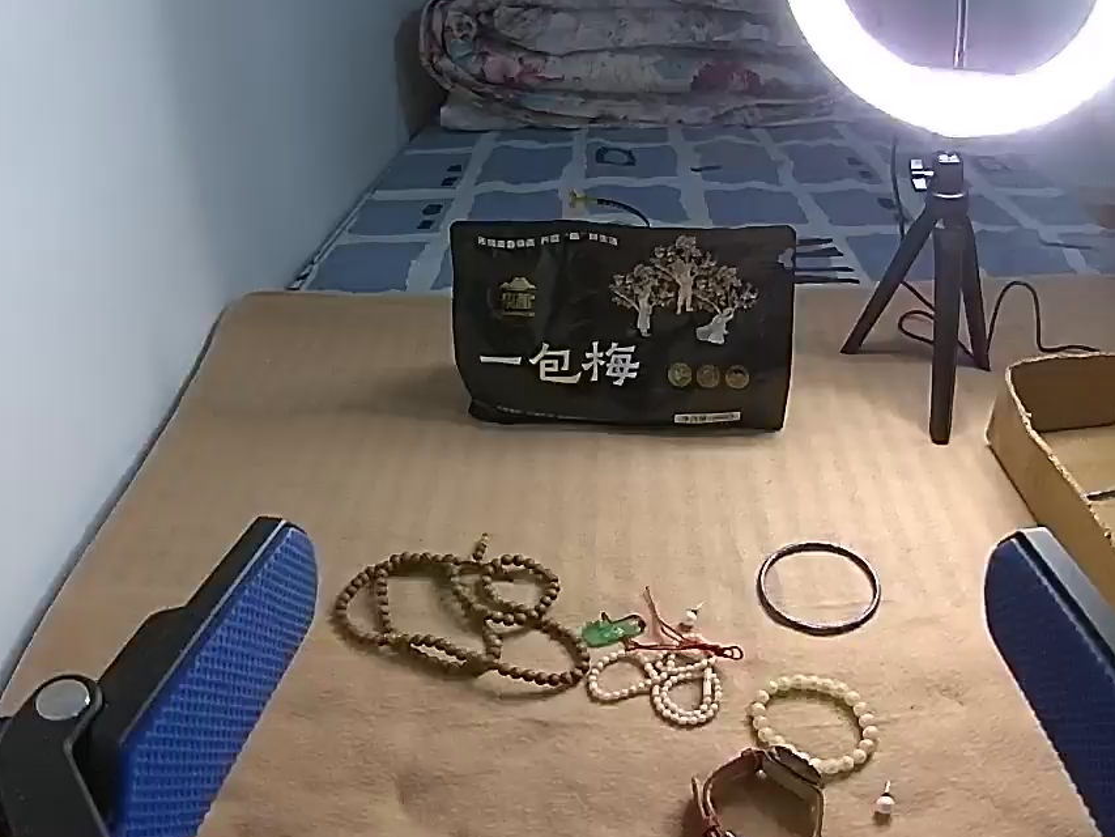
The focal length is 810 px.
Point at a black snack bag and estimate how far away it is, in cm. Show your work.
Location: (624, 327)
Endpoints: (453, 320), (791, 331)
Size in pixels = sqrt((791 - 453)^2 + (331 - 320)^2) = 338 px
True size ≈ 23.7 cm
Depth = focal length * true size / size in pixels = 810 * 23.7 / 338 = 56.8 cm
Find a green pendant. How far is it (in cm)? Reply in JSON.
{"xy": [608, 631], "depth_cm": 41.4}
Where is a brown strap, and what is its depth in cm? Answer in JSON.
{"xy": [761, 811], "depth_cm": 31.4}
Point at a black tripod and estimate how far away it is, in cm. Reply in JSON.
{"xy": [941, 314], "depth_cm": 56.5}
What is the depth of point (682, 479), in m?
0.53
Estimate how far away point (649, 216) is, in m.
0.96
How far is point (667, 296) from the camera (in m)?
0.55
